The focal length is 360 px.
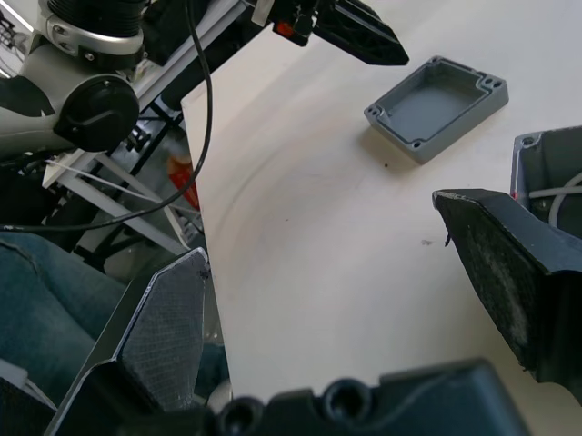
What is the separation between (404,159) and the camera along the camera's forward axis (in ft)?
0.794

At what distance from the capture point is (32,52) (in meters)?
0.260

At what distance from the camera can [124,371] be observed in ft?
0.211

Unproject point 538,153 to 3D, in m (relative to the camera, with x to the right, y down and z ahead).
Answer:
(0.107, -0.027, 0.152)

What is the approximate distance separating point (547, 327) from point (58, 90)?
12.42 inches

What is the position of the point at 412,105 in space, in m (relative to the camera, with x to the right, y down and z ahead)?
(0.089, -0.082, 0.263)

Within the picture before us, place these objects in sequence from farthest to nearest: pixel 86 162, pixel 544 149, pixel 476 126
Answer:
pixel 86 162 > pixel 476 126 > pixel 544 149

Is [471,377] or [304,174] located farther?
[304,174]

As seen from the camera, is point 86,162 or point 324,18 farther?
point 86,162

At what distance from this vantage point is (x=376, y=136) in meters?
0.270

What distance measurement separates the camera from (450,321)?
0.159 metres

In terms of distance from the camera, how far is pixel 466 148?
8.53 inches

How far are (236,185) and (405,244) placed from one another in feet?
0.616

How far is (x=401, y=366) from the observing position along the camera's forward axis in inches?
6.32

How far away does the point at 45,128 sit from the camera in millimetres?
261

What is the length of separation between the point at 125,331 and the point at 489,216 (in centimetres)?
7.7

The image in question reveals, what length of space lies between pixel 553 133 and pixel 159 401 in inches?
6.80

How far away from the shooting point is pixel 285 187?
0.975 feet

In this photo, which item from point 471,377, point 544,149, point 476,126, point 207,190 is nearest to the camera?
point 471,377

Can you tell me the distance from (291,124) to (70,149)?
195 mm

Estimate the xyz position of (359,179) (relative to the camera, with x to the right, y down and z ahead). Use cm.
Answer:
(4.8, -2.6, 25.2)

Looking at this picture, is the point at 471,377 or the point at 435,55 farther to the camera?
the point at 435,55
